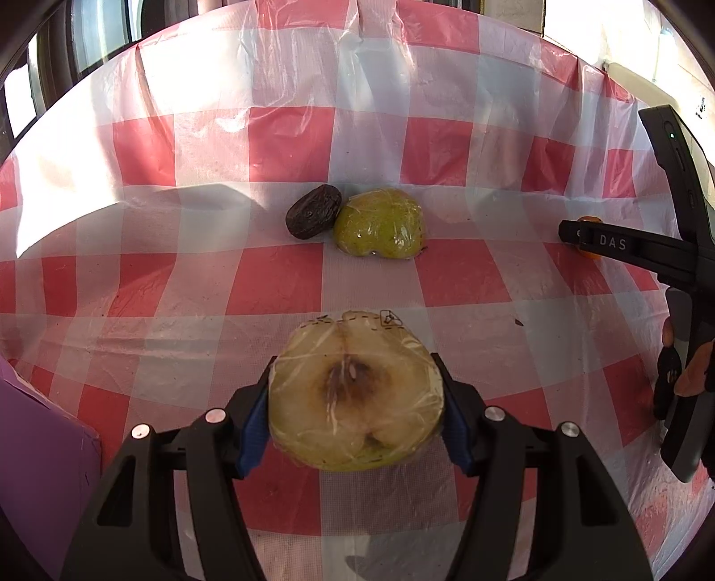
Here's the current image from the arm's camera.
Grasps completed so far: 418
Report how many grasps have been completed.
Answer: 418 grasps
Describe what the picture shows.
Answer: A black gripper holds a pale, cut fruit-like item above a red and white checked cloth under clear plastic, with a dark oval object and a yellow-green item further back and another black device at the right.
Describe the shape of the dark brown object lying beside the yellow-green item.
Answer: It is a rounded oval.
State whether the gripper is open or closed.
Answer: Closed around an object
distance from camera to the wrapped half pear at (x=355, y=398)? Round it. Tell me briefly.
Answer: 9 centimetres.
